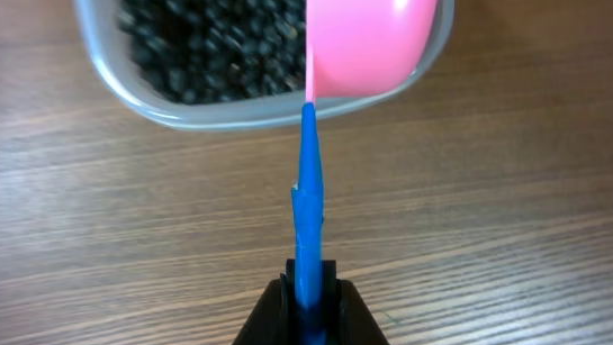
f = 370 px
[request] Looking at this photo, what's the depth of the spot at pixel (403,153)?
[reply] 23.8 cm or so.
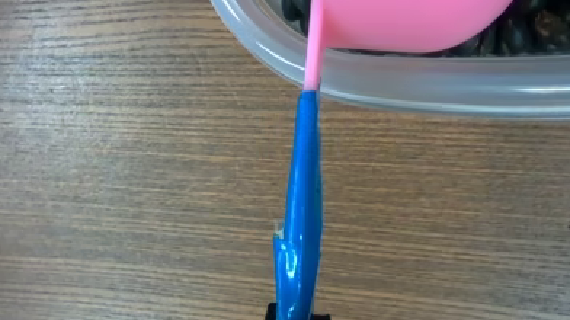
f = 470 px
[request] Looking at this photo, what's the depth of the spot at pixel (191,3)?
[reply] 17.7 cm or so.
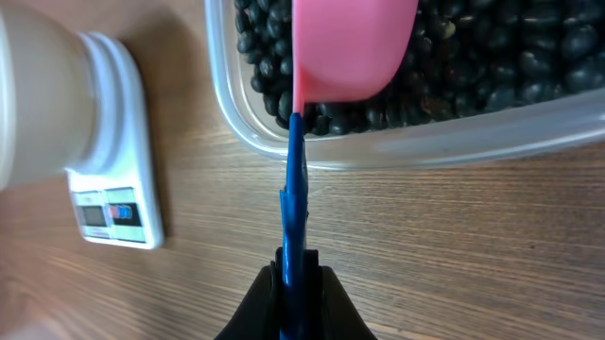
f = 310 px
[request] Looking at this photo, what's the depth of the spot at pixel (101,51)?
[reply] 27.4 cm or so.
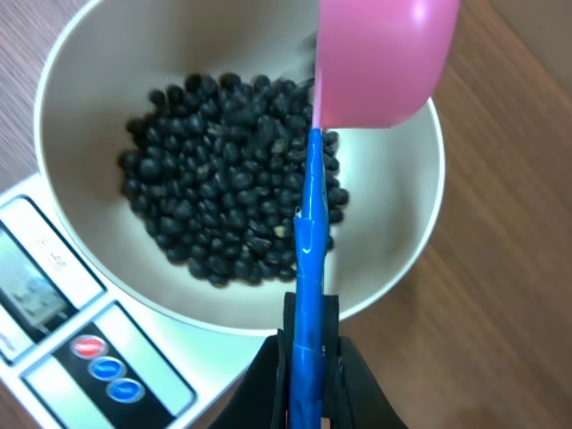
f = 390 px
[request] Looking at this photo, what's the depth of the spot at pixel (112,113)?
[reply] 18.8 cm or so.
